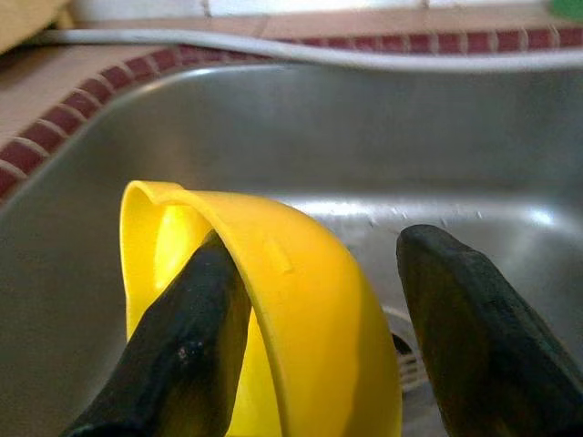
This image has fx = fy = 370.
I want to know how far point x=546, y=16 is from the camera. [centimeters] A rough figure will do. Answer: 27 centimeters
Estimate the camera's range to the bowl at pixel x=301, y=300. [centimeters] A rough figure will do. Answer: 7 centimeters
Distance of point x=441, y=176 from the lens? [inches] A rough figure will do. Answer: 12 inches
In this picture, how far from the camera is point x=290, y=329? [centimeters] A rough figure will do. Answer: 7 centimeters
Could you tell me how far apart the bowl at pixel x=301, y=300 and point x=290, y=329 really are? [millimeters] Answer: 6 millimeters
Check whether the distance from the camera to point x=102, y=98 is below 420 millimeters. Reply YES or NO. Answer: YES
